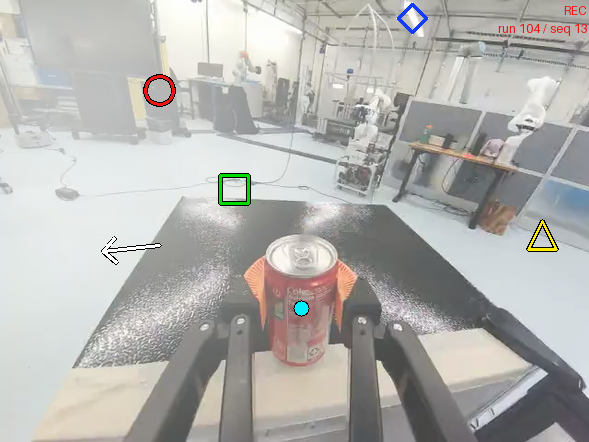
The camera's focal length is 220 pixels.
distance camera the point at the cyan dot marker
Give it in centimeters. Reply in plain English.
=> The point at the cyan dot marker appears at a camera distance of 16cm.
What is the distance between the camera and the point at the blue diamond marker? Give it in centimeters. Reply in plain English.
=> The camera is separated from the point at the blue diamond marker by 535cm.
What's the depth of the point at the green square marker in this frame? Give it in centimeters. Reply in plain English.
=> Seen from the camera, the point at the green square marker lies at a depth of 245cm.
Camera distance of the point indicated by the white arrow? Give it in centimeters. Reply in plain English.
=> The distance from the camera to the point indicated by the white arrow is 133cm.
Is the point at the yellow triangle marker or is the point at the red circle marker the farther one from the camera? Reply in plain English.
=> Between the point at the yellow triangle marker and the point at the red circle marker, the one lying at greater depth is the point at the red circle marker.
